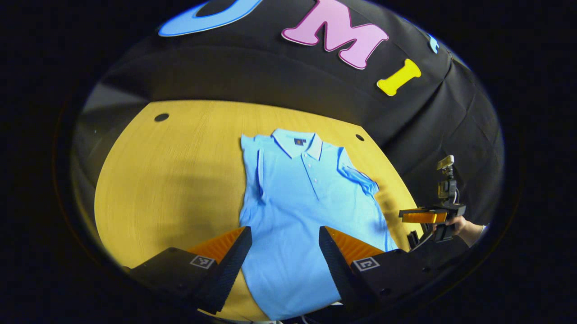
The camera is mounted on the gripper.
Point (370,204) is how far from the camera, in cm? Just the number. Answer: 35.7
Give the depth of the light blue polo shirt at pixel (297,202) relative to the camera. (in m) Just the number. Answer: 0.288
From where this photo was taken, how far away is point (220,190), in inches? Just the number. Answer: 9.8
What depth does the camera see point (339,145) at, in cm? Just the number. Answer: 51.7
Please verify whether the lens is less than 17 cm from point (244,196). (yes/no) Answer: no
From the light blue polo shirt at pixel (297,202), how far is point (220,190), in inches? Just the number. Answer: 6.2
